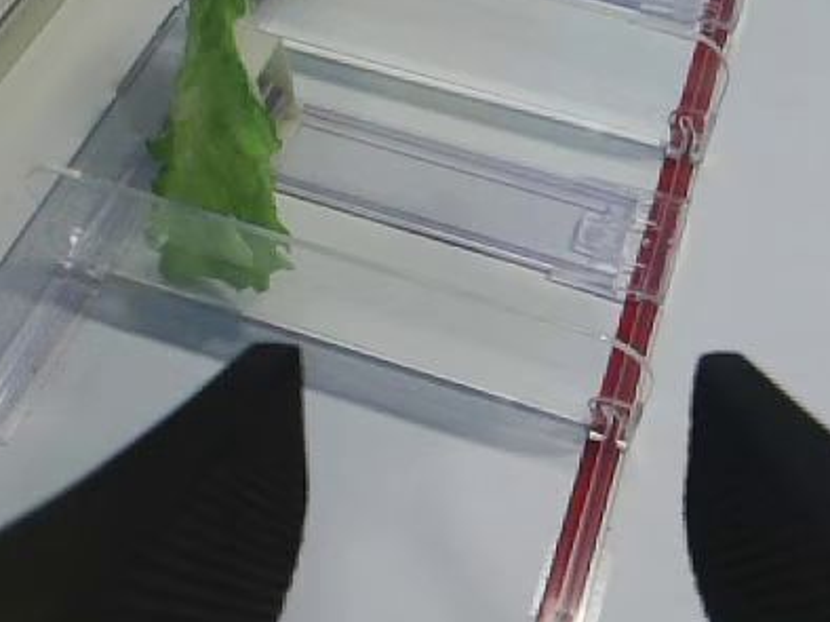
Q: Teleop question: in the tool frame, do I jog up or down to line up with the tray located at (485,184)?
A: In the tool frame, the vertical direction toward the tray located at (485,184) is down.
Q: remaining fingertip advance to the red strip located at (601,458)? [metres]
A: Looks like 0.135 m.
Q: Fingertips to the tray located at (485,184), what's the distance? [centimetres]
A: It measures 21.8 cm.
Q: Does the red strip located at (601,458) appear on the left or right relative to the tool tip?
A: Pretty sure it's right.
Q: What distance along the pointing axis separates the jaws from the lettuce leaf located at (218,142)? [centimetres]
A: 14.6 cm more.
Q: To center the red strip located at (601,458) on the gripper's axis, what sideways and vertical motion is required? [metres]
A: It's 0.026 m right and 0.107 m down in the gripper's frame.
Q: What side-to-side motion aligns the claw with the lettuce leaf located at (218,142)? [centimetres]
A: That's 7.4 cm left.
